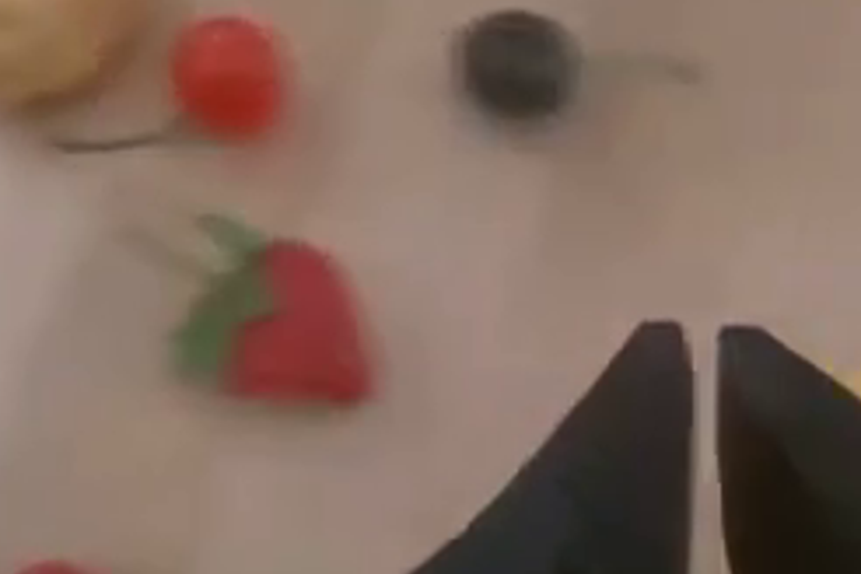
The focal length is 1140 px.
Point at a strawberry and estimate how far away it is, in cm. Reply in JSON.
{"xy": [274, 334], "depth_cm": 21.1}
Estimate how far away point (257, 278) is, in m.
0.221
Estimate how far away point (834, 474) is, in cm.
7.3
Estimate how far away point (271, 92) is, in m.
0.240
